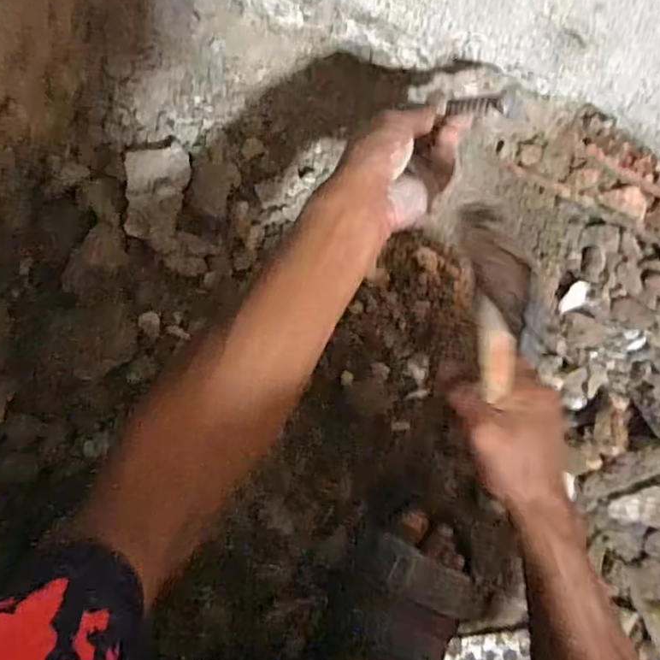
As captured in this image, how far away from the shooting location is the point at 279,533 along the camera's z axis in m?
0.602

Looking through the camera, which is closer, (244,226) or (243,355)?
(243,355)

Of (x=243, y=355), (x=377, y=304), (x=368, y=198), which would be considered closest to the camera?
(x=243, y=355)

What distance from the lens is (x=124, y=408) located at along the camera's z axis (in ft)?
1.931

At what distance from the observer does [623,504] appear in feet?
1.969

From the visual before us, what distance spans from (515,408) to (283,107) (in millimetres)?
326

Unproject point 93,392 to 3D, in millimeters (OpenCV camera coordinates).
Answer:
(-229, 59, 581)

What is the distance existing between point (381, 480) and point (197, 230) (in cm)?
28.8

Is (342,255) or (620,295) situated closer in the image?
(342,255)

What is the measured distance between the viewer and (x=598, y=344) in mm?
616

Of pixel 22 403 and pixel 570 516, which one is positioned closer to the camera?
pixel 570 516

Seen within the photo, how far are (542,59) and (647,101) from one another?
0.222ft

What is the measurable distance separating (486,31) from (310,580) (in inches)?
19.18

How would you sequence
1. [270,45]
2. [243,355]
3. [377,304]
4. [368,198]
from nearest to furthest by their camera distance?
[243,355]
[368,198]
[270,45]
[377,304]

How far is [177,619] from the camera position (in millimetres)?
587

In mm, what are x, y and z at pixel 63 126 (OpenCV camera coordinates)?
(-233, -178, 508)

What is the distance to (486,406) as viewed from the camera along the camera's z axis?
42.1cm

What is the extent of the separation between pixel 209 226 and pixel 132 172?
3.30 inches

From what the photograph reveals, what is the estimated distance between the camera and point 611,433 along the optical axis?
0.575m

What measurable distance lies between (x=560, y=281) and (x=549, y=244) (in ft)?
0.123

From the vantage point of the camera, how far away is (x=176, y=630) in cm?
58.5

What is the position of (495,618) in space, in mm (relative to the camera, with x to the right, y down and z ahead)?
(157, 277, 628)

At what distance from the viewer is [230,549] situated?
0.601 metres
